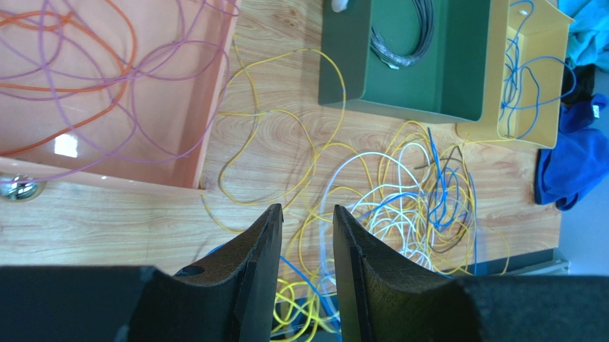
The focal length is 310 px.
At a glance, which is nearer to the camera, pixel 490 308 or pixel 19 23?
pixel 490 308

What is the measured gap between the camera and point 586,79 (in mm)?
613

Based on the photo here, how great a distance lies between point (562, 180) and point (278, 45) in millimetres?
604

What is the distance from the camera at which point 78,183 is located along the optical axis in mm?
208

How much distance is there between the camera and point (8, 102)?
18.7 cm

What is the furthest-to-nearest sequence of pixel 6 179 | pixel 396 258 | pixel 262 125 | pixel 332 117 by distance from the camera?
1. pixel 332 117
2. pixel 262 125
3. pixel 6 179
4. pixel 396 258

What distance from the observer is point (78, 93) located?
8.07 inches

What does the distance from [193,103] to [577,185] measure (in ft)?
2.286

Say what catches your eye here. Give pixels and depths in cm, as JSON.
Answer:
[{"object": "green tray", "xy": [350, 57], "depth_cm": 26.8}, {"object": "orange tray", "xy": [211, 105], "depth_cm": 22.5}, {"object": "yellow tray", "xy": [499, 78], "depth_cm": 38.5}]

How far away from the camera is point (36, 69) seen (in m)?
0.193

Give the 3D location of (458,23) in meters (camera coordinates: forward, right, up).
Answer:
(0.388, 0.190, 0.191)

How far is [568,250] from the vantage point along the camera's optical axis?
69.6cm

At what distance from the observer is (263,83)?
278mm

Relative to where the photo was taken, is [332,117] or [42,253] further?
[332,117]

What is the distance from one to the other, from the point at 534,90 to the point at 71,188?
62.6 centimetres

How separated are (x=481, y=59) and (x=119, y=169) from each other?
393mm

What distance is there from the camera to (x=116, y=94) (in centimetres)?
21.7

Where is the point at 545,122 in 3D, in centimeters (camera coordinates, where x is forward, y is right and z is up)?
(48.8, 37.9, 8.2)
